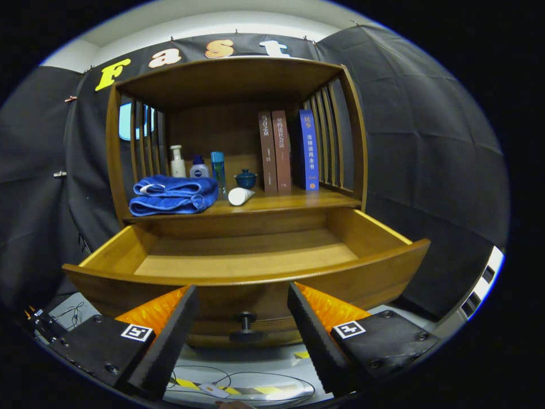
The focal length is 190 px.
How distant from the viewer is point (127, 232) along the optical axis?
0.942 feet

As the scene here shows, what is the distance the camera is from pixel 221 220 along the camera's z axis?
17.54 inches

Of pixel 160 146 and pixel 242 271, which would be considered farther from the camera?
pixel 160 146

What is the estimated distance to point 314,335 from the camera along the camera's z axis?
70mm

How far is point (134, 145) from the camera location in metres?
0.348

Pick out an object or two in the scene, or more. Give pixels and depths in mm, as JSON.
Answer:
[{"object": "white bottle", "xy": [176, 162], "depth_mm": 494}, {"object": "drawer", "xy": [245, 259], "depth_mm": 370}, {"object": "folded blue towel", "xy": [173, 196], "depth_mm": 327}, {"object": "countertop", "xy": [273, 203], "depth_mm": 397}, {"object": "small dark lidded cup", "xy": [246, 178], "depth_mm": 547}, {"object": "small blue-capped bottle", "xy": [198, 167], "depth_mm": 532}]

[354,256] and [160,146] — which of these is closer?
[354,256]

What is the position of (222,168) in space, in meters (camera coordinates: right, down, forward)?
(-0.149, -0.127, 0.539)

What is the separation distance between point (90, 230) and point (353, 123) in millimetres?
1532

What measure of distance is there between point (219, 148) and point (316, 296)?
0.634m

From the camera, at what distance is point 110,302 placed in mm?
114

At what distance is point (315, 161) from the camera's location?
0.500m

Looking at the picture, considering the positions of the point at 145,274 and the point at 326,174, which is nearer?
the point at 145,274

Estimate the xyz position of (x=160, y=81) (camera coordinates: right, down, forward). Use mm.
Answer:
(-248, -351, 289)

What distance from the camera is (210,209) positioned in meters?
0.360

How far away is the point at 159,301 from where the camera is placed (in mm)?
90

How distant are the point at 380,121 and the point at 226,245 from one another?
0.961m

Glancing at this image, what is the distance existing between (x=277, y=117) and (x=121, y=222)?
504 mm
